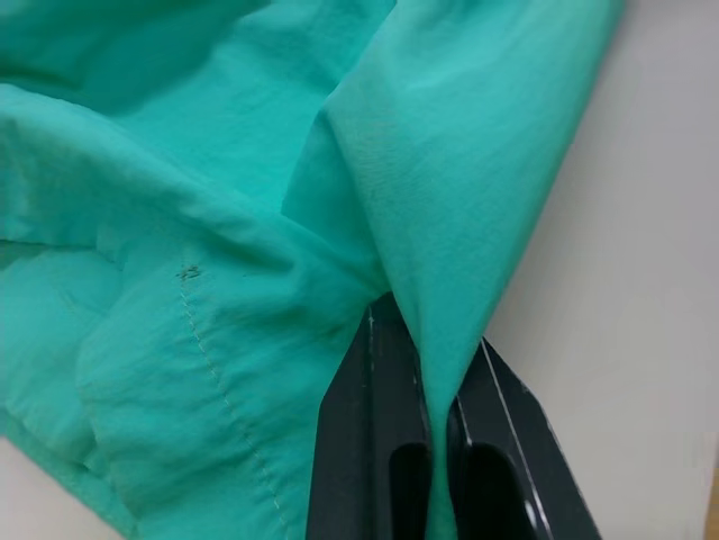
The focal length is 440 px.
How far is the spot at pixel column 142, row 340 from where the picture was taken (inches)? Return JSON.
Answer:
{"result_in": 3.5}
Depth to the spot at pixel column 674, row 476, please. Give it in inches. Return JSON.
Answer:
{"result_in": 3.8}
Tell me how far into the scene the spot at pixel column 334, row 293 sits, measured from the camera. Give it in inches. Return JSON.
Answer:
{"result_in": 3.5}
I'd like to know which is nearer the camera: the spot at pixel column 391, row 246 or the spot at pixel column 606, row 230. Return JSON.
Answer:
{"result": "spot at pixel column 391, row 246"}
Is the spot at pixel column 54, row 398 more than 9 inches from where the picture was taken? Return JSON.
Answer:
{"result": false}
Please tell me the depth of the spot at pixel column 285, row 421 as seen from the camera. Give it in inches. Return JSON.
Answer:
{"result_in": 3.2}
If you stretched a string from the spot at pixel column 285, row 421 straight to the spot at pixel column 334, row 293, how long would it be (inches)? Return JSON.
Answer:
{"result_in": 1.0}
